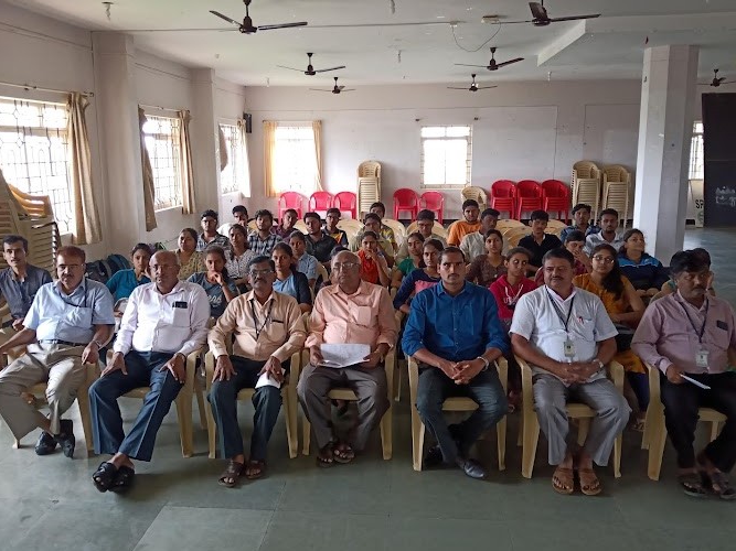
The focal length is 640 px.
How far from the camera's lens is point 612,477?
3.12 meters

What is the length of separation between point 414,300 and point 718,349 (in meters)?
1.50

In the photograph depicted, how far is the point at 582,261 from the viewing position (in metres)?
4.54

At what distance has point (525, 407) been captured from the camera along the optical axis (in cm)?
313

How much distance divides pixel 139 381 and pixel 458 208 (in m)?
10.8

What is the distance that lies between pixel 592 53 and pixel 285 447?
7.19 metres

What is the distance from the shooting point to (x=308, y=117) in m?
13.3

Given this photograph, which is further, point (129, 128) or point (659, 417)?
point (129, 128)

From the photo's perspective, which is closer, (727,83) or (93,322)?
(93,322)

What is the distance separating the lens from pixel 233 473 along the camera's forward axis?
3072 mm

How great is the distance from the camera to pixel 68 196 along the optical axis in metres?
6.83

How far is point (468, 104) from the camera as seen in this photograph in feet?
42.7

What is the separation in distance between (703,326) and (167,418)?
9.86 feet

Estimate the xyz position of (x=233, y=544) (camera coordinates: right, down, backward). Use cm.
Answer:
(-55, 110, -259)

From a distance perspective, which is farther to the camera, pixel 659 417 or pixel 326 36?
pixel 326 36

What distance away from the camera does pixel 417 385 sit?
3.20m

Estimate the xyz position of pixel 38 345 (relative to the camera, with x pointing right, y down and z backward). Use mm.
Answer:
(-1837, 390, -3502)

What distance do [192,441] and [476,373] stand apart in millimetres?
1552

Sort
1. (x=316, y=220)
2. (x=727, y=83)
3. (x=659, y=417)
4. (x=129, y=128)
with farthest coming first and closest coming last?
(x=727, y=83) → (x=129, y=128) → (x=316, y=220) → (x=659, y=417)

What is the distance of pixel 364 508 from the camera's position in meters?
2.85

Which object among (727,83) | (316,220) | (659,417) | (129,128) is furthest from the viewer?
(727,83)

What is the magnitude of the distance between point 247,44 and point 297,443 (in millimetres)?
6182

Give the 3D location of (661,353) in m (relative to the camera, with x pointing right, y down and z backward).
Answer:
(1.46, 0.39, -3.19)
